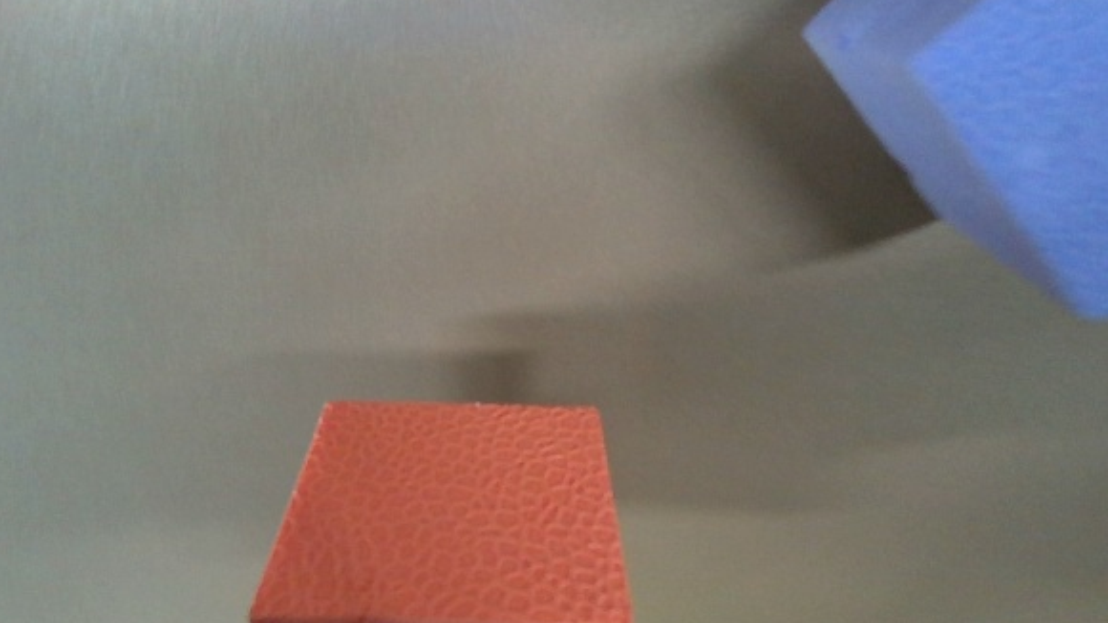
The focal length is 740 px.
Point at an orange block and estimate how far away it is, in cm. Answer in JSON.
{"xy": [444, 618], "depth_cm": 11.3}
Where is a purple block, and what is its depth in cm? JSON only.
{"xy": [965, 44], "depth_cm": 10.4}
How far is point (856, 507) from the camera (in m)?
0.222
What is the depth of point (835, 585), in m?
0.239
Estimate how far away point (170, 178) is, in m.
0.191
